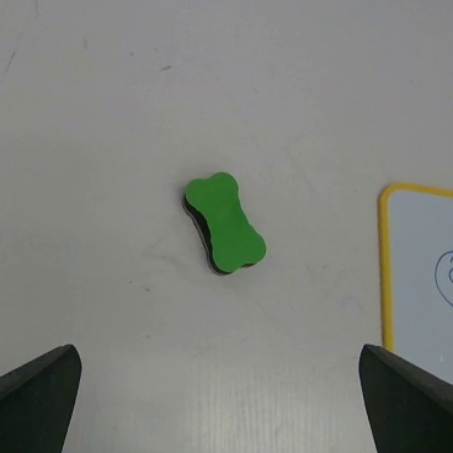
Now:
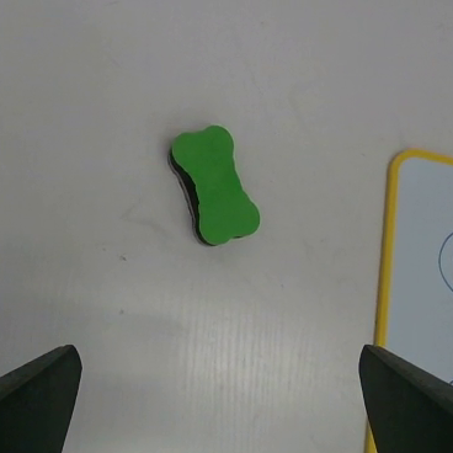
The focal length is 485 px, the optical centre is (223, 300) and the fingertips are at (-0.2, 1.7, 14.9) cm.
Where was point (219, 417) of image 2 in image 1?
[243, 433]
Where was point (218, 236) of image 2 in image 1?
[230, 264]
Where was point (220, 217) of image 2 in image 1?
[231, 246]
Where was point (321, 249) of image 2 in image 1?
[324, 273]
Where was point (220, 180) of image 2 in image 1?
[229, 216]
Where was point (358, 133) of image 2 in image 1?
[348, 172]
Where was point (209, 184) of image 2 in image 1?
[219, 219]
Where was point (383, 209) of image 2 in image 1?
[377, 236]
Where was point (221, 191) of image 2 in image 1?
[230, 225]
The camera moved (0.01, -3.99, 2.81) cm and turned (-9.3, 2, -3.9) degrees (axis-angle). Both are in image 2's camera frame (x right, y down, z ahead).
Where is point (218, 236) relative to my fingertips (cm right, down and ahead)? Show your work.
Same point in image 1: (230, 264)
Lens distortion: small
Without the rotation = (230, 264) rotated by (9.3, -2, 3.9) degrees = (218, 183)
Disparity in y = 183 - 236 = -53 px
Pixels from centre = 183 - 300 = -117 px
Depth = (focal length × move down - pixels from centre × move ahead) / disparity = (485 × (-3.99) - (-117) × 2.81) / (-53) = (-1935.15 - (-328.77)) / (-53) = -1606.38 / (-53) = 30.3 cm
Right of the camera = (x - centre x) × depth / focal length = (218 - 223) × 30.3 / 485 = -0.3 cm
Down from the camera = (y - centre y) × depth / focal length = (236 - 300) × 30.3 / 485 = -4.0 cm
From the fingertips = (right, down, depth) - fingertips = (-0.3, -4.0, 30.3) - (-0.2, 1.7, 14.9) = (-0.1, -5.7, 15.4) cm
If I closed now, would that point be between the fingertips? no
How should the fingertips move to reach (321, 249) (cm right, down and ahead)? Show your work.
Same point in image 1: (324, 273)
Lens distortion: small
Without the rotation = (324, 273) rotated by (9.3, -2, 3.9) degrees = (313, 200)
Disparity in y = 200 - 249 = -49 px
Pixels from centre = 200 - 300 = -100 px
Depth = (focal length × move down - pixels from centre × move ahead) / disparity = (485 × (-3.99) - (-100) × 2.81) / (-49) = (-1935.15 - (-281)) / (-49) = -1654.15 / (-49) = 33.8 cm
Right of the camera = (x - centre x) × depth / focal length = (321 - 223) × 33.8 / 485 = 6.8 cm
Down from the camera = (y - centre y) × depth / focal length = (249 - 300) × 33.8 / 485 = -3.6 cm
From the fingertips = (right, down, depth) - fingertips = (6.8, -3.6, 33.8) - (-0.2, 1.7, 14.9) = (7.0, -5.3, 18.9) cm
If I closed now, would that point be between the fingertips? no
